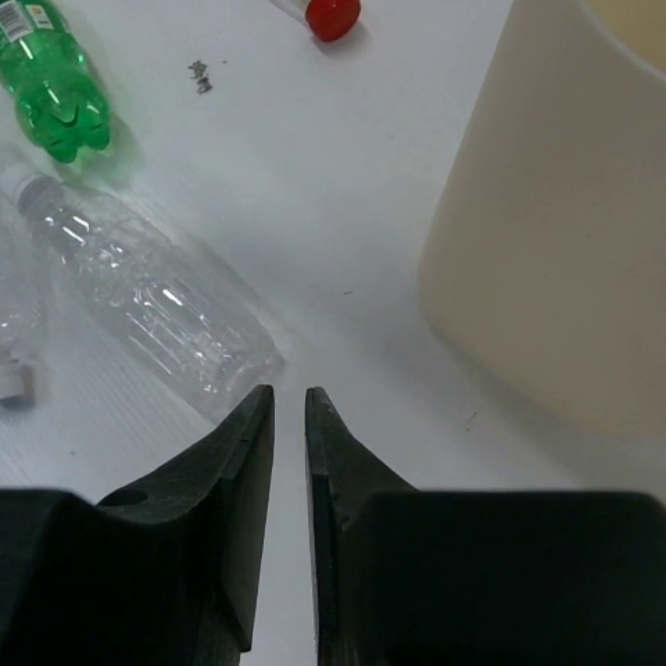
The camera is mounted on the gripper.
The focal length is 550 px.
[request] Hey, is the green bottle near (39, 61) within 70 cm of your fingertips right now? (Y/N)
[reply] Y
